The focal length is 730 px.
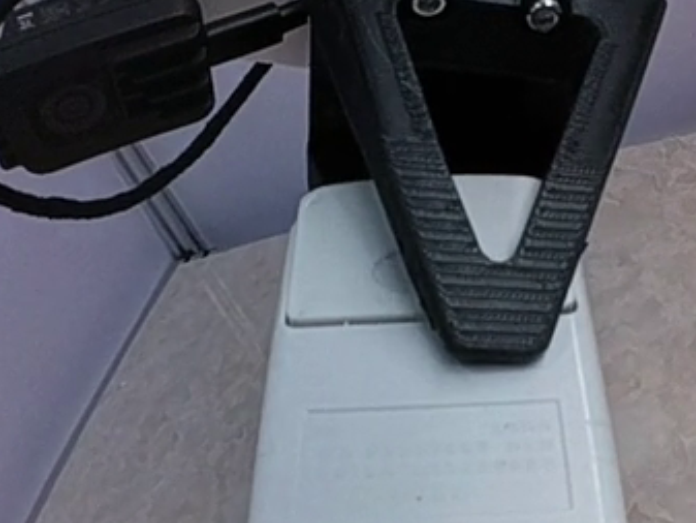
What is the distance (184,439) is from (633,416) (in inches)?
13.92

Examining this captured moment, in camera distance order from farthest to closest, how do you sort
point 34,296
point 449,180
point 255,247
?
point 255,247
point 34,296
point 449,180

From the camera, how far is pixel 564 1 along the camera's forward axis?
12.6cm

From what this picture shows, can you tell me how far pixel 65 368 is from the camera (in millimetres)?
710

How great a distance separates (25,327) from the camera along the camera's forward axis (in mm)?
676

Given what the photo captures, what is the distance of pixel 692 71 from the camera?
2.143 feet

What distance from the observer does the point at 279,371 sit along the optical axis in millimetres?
115

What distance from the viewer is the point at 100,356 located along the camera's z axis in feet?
2.481

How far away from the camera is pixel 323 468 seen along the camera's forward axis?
0.101m

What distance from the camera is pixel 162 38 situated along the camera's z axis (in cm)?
14.6

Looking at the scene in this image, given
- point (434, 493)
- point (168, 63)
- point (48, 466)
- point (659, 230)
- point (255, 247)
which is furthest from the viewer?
point (255, 247)

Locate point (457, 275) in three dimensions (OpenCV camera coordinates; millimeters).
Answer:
(17, 2, 111)

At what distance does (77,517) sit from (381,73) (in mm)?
550

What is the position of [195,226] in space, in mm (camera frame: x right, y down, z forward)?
(-193, -46, 913)

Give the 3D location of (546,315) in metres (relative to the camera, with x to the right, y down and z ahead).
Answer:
(0.030, 0.008, 0.108)

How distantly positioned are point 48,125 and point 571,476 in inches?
5.10

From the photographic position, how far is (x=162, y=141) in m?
0.849

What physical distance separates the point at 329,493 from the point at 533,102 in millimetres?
90

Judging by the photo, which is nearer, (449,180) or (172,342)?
(449,180)

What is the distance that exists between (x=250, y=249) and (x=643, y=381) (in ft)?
1.598

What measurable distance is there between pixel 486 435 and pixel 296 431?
2.8 centimetres

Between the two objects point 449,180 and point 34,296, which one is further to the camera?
point 34,296
